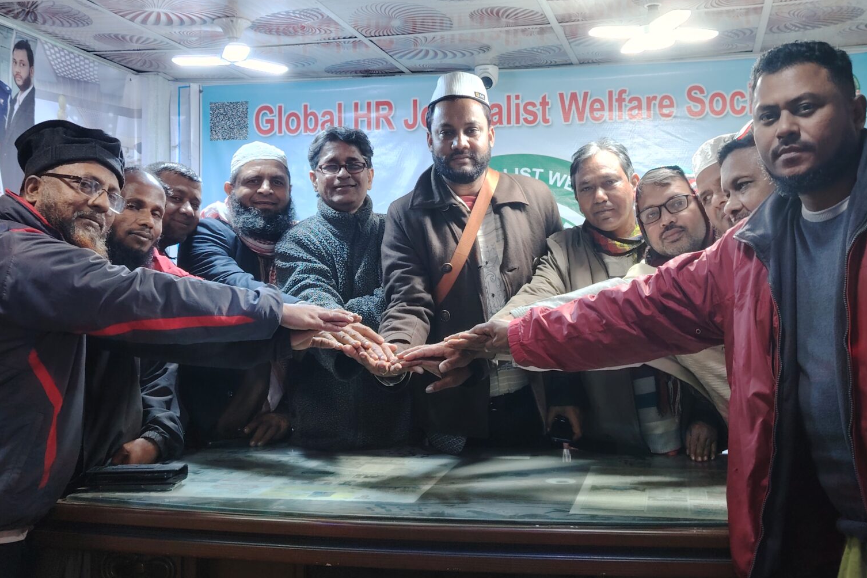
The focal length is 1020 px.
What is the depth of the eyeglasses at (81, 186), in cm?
205.5
